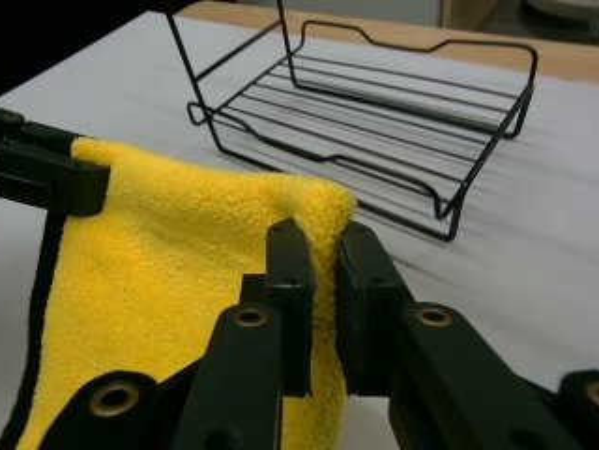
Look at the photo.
**Question:** Estimate the camera's range to the towel at [165, 272]. I need it in inches. Roughly is fine. Just the number.
**Answer:** 5

**Question:** Order the rack at [380, 120] and the spot at pixel [519, 160] by distance to the camera: which is closest?
**Answer:** spot at pixel [519, 160]

**Question:** From the camera, how far is the spot at pixel [60, 306] (inches)? Roughly is fine. Just the number.
**Answer:** 5

